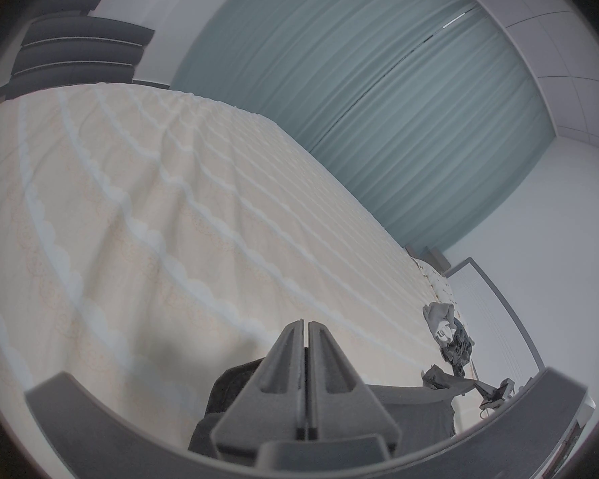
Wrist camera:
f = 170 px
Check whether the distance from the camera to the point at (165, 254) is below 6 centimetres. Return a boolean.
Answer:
false
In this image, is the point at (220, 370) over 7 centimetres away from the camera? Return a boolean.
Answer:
true
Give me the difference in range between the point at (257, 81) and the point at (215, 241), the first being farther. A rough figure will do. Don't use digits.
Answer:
ninety-eight centimetres
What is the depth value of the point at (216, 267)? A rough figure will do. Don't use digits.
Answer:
sixteen centimetres
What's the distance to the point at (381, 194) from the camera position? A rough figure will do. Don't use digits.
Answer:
one hundred forty-five centimetres
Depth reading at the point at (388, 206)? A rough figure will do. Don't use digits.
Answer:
one hundred forty-nine centimetres
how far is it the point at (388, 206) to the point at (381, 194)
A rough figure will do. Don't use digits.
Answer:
fifteen centimetres
